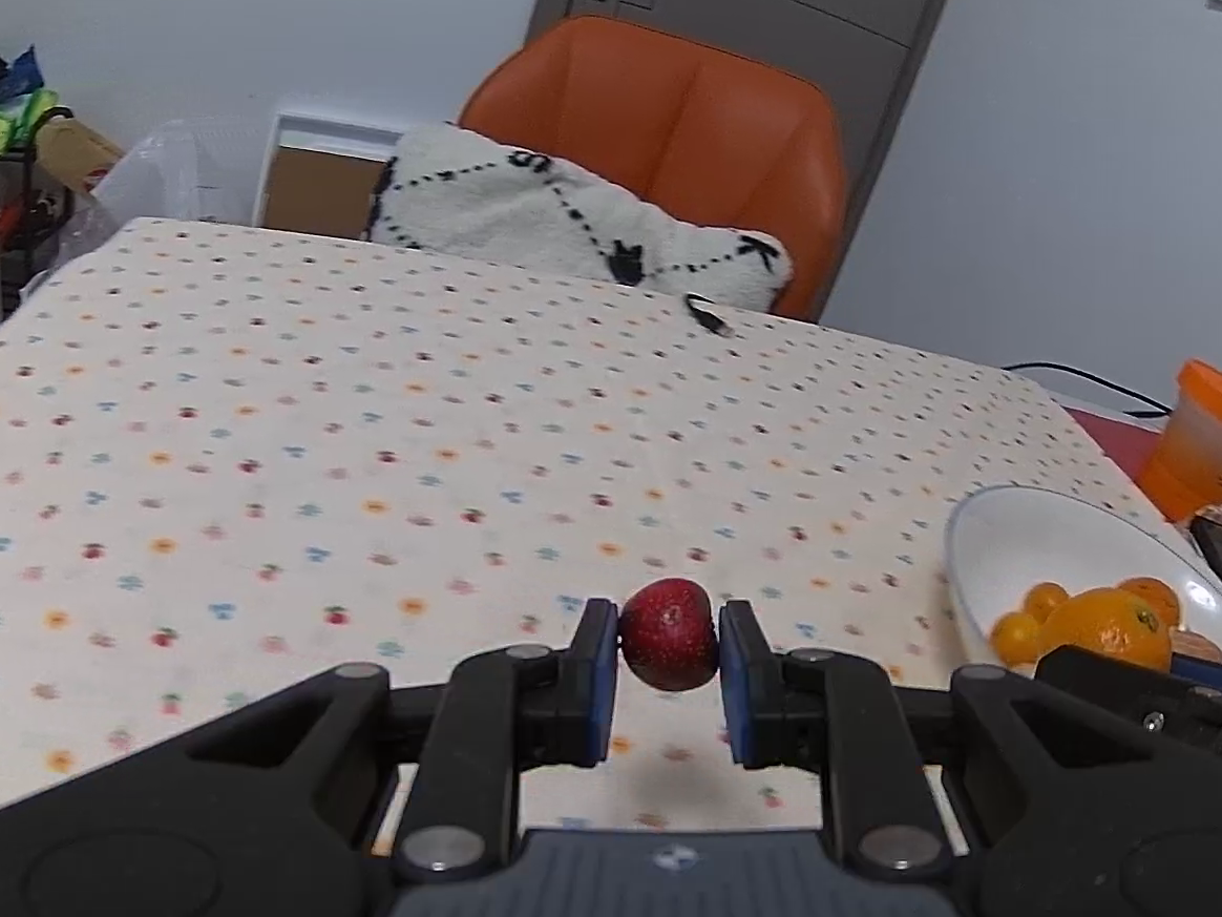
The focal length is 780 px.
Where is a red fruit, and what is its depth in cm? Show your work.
Location: (666, 621)
Edges: (658, 580), (676, 690)
Apparent size = sqrt((676 - 658)^2 + (690 - 580)^2) = 111 px
Real size: about 2.3 cm
Distance = focal length * real size / apparent size = 780 * 2.3 / 111 = 16.2 cm
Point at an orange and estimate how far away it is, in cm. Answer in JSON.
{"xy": [1102, 621], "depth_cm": 17.7}
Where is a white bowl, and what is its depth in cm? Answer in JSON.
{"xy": [1009, 540], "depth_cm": 34.6}
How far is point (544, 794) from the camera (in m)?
0.198
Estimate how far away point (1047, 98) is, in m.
1.266
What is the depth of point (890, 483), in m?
0.408
